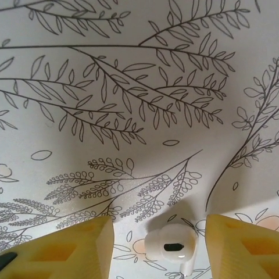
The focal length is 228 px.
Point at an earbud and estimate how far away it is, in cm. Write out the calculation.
Location: (170, 246)
Opposite edges: (149, 233), (195, 255)
Size in pixels = √((195 − 149)² + (255 − 233)²) = 51 px
Real size ≈ 2.2 cm
Depth = focal length × real size ÷ size in pixels = 228 × 2.2 ÷ 51 = 9.8 cm
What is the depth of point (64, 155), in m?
0.083
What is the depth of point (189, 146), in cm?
8.4
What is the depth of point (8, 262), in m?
0.059
